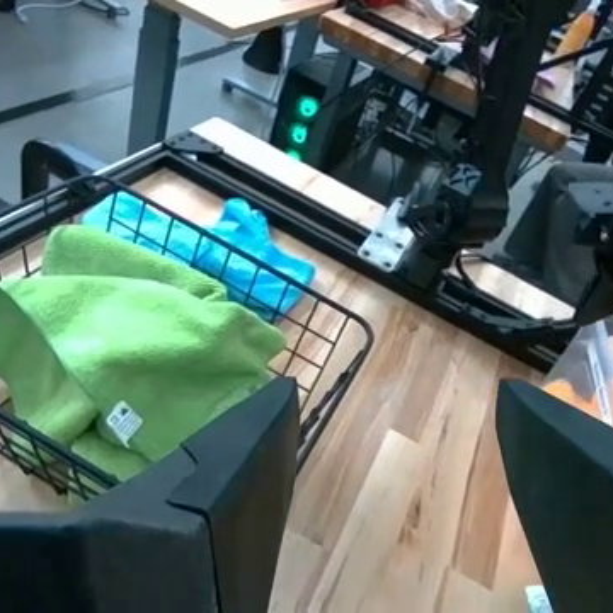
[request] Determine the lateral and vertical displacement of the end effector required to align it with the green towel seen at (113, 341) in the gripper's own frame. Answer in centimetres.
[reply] Go 17.0 cm left and 8.7 cm down.
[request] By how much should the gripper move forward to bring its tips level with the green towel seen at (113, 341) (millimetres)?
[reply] About 236 mm along the axis.
